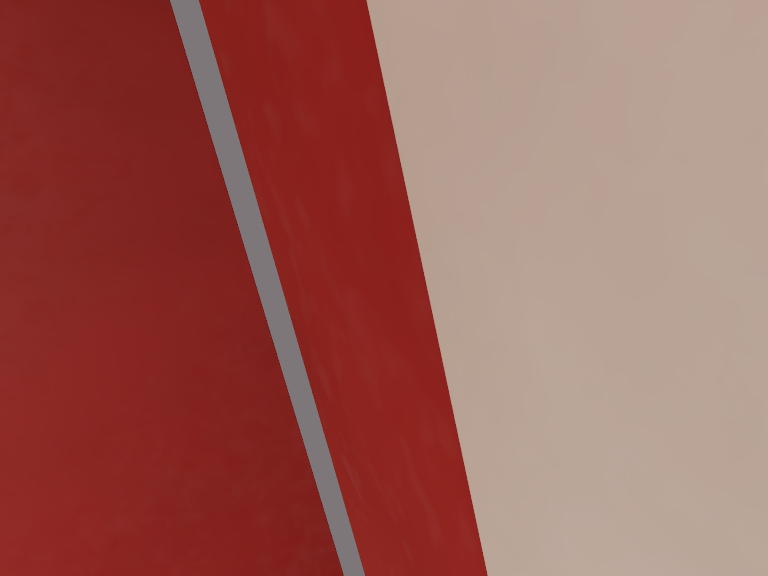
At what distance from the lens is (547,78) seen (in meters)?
0.128

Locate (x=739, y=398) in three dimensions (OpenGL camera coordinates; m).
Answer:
(0.074, -0.023, -0.110)

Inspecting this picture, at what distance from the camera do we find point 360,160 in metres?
0.284

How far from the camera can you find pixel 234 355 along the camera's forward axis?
42.45 inches

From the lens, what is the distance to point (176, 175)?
98.0cm

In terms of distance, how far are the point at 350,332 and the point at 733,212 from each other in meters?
0.313

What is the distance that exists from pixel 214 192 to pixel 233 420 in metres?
0.464

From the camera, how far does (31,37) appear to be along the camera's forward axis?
2.804ft

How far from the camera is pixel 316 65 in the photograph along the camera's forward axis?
0.969 ft

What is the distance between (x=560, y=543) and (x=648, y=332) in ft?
0.340

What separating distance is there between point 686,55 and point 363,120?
0.185 meters

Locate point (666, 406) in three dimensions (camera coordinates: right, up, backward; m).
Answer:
(0.068, -0.029, -0.128)

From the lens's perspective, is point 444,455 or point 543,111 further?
point 444,455

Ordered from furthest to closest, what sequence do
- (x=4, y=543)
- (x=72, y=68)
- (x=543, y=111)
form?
(x=4, y=543) > (x=72, y=68) > (x=543, y=111)

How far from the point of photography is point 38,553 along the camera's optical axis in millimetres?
972

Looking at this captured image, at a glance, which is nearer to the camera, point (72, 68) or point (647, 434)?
point (647, 434)

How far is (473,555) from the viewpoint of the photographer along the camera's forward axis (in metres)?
0.321

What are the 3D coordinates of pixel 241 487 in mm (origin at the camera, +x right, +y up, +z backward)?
(-302, -423, -1127)

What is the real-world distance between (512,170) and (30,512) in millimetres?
1138

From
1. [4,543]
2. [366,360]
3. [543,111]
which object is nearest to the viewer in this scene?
[543,111]

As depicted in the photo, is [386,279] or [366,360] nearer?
[386,279]

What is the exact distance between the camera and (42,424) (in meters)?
0.944

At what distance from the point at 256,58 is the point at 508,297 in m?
0.304
